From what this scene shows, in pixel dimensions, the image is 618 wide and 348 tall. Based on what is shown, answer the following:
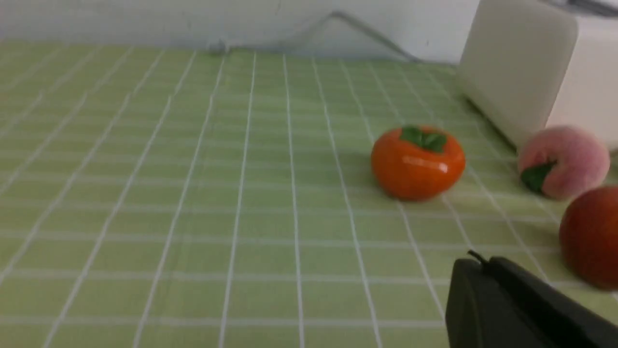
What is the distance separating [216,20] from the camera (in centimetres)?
73.0

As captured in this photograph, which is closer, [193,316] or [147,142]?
[193,316]

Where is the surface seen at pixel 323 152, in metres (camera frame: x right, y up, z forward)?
(0.012, 0.029, 0.471)

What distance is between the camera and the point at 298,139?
48.9 centimetres

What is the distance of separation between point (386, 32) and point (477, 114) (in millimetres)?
249

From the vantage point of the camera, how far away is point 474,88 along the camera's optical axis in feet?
1.80

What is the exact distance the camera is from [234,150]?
17.73 inches

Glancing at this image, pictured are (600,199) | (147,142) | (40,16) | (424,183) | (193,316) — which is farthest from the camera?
(40,16)

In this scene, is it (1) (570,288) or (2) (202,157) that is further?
(2) (202,157)

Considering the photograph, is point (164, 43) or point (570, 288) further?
point (164, 43)

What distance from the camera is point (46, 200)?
33.8 cm

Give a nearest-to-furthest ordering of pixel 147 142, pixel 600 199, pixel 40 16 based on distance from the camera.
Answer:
pixel 600 199, pixel 147 142, pixel 40 16

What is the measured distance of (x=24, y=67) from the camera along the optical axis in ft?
1.83

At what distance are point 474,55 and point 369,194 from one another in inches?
10.39

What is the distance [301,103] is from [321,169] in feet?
0.55

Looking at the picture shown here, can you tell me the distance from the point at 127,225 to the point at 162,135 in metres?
0.16

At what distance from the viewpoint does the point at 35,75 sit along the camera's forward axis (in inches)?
21.36

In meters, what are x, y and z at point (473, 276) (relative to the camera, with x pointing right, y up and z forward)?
(0.038, -0.023, 0.103)

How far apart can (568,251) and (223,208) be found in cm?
26.8

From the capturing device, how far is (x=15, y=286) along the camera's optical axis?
265 millimetres

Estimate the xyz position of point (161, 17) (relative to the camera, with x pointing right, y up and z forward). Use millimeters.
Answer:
(-248, 266, 719)

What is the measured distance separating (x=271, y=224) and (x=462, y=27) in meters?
0.61

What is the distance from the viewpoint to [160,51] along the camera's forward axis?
671mm
